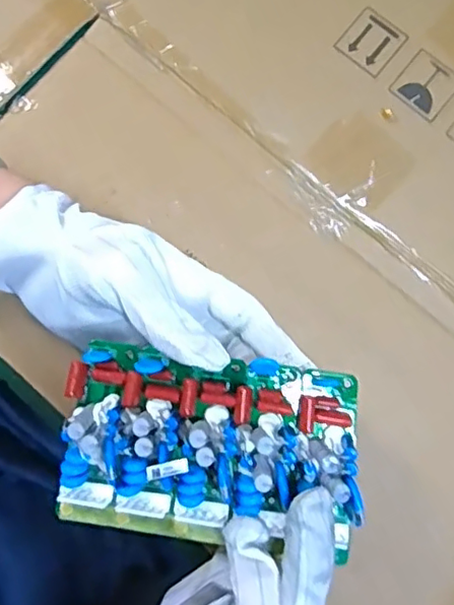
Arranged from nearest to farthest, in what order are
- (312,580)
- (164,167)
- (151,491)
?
(312,580) → (151,491) → (164,167)

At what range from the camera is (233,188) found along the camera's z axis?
36.2 centimetres

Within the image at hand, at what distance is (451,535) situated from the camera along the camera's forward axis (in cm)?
36.5

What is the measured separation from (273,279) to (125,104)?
147 millimetres

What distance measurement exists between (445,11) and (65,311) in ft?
1.039

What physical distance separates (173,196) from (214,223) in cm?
3.1

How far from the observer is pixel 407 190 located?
0.365 meters

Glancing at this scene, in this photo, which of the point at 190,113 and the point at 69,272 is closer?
the point at 69,272

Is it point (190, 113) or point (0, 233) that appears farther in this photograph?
point (190, 113)

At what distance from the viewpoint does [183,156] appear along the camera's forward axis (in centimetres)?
35.9

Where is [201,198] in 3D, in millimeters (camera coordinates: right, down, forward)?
(-16, -68, 361)

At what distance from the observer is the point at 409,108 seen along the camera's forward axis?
14.38 inches

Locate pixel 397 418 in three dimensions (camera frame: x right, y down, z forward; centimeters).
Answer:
(10.2, 6.5, 37.3)

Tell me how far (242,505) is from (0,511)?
0.216 m

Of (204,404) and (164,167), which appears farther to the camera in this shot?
(164,167)

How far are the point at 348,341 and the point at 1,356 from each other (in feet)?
0.689

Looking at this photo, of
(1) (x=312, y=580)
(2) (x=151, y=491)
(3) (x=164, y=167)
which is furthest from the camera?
(3) (x=164, y=167)

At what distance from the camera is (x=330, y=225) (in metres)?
0.365

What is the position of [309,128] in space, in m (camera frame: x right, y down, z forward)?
(0.053, -0.114, 0.363)

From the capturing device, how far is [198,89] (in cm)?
36.2

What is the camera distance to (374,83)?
36.4 centimetres

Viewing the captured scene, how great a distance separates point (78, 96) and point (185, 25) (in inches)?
3.39

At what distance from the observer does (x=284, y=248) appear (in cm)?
36.7
